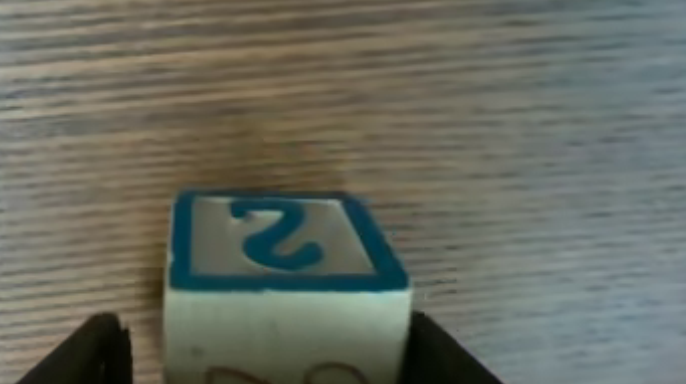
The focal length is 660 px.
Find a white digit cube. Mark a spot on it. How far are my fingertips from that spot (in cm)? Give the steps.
Where the fingertips would meet: pixel (260, 347), depth ~ 9.5 cm
White digit cube: pixel (288, 288), depth ~ 7.8 cm
Forward = object depth - fingertip depth = 7.8 - 9.5 = -1.7 cm
Right of the fingertips ~ 0.4 cm
Down from the fingertips ~ -1.3 cm
Distance = sqrt(forward**2 + right**2 + down**2) = sqrt((-1.7)**2 + 0.4**2 + (-1.3)**2) = 2.2 cm
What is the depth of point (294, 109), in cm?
10.2
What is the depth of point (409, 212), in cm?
10.9
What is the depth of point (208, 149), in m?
0.102
